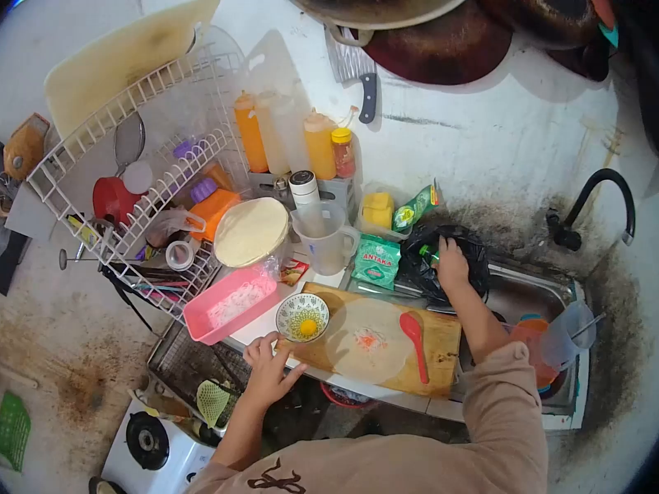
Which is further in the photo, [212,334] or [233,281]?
[233,281]

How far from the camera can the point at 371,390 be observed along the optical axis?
46.4 centimetres

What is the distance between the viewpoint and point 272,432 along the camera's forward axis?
1.120 metres

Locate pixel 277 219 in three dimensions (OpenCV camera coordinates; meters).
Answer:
(-0.123, -0.065, 0.587)

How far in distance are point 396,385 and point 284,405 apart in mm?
1015

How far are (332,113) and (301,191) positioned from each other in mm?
200

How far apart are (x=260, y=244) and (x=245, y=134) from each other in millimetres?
297

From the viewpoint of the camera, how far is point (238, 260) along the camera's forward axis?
0.560 metres

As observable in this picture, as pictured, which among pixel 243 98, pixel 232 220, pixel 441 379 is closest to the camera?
pixel 441 379

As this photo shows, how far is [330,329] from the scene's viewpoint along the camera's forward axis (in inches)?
21.36

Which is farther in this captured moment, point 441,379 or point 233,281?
point 233,281

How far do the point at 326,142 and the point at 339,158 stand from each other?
0.047 m

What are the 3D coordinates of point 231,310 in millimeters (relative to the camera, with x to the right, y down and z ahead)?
(-254, 164, 612)

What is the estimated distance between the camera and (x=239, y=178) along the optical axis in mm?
768

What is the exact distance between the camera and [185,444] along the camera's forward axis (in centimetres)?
49.3

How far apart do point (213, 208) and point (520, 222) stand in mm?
887

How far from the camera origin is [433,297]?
1.940 ft

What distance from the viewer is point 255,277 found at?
0.677 metres

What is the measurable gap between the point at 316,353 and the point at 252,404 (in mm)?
202

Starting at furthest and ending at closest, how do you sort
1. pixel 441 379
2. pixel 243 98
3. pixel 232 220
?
pixel 232 220, pixel 243 98, pixel 441 379

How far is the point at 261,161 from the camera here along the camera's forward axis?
0.644m

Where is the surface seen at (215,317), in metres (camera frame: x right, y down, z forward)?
(-0.302, 0.188, 0.605)
